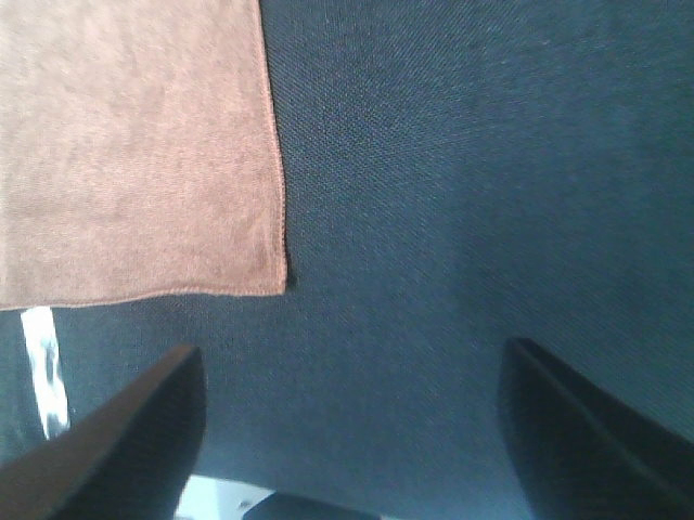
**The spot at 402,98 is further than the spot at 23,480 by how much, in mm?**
176 mm.

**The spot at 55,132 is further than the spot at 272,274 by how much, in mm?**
44 mm.

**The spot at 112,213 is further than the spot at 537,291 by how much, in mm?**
71 mm.

